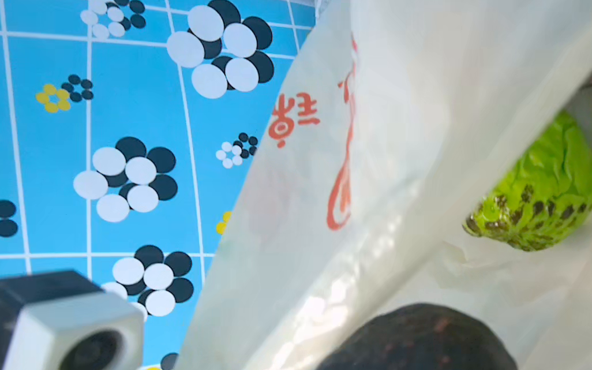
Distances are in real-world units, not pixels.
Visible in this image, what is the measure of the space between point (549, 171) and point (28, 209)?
0.63 meters

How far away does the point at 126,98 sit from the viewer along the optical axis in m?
0.64

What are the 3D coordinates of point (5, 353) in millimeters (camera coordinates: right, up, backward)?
(-99, -59, -172)

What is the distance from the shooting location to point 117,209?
0.63m

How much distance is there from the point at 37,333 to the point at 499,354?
15.5 centimetres

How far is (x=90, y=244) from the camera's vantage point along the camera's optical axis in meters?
0.62

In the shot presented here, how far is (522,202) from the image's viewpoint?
143 mm

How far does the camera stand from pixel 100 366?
0.17 metres

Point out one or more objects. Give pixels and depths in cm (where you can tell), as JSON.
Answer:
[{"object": "bag", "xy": [431, 81]}, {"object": "green round fruit", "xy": [538, 188], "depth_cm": 14.0}]

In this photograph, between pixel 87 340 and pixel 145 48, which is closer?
pixel 87 340

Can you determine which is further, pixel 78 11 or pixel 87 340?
pixel 78 11

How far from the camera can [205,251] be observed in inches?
25.47

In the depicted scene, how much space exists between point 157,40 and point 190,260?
0.968ft

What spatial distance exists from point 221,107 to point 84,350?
20.72 inches

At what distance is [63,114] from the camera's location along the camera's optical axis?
0.63 metres

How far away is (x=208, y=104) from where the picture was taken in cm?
66.4

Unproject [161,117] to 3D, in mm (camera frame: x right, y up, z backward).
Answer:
(-174, 84, -649)
